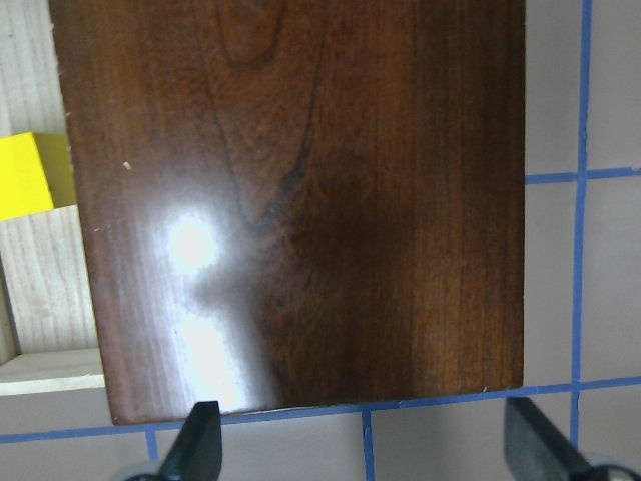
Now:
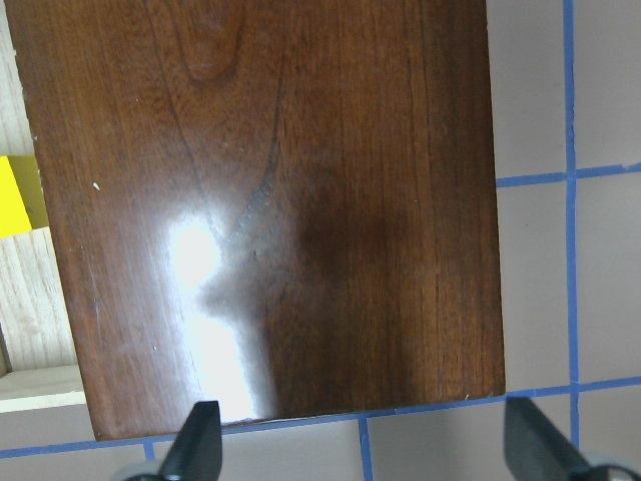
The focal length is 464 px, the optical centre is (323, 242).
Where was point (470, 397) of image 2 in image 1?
[487, 389]
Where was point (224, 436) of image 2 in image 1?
[228, 428]
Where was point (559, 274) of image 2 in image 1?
[565, 274]
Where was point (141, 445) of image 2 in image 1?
[144, 434]
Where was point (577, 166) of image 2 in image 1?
[588, 167]
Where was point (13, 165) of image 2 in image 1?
[38, 143]
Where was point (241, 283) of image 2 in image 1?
[269, 268]
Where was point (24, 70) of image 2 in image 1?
[60, 45]
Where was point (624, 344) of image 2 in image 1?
[625, 345]
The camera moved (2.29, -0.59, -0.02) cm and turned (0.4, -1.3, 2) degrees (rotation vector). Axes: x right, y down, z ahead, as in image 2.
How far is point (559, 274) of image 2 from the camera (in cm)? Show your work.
In image 1: (565, 274)
Lens distortion: small
Without the rotation = (565, 274) rotated by (-0.4, 1.3, -2) degrees = (580, 269)
Parallax in x = 580 − 559 = 21 px
Pixels from centre = 580 − 323 = 257 px
Depth = (focal length × move right − pixels from centre × move ahead) / parallax = (464 × 2.29 − 257 × (-0.02)) / 21 = (1062.56 − (-5.14)) / 21 = 1067.7 / 21 = 50.8 cm
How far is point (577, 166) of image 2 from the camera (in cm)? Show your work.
In image 1: (588, 167)
Lens distortion: small
Without the rotation = (588, 167) rotated by (-0.4, 1.3, -2) degrees = (599, 160)
Parallax in x = 599 − 577 = 22 px
Pixels from centre = 599 − 323 = 276 px
Depth = (focal length × move right − pixels from centre × move ahead) / parallax = (464 × 2.29 − 276 × (-0.02)) / 22 = (1062.56 − (-5.52)) / 22 = 1068.08 / 22 = 48.5 cm
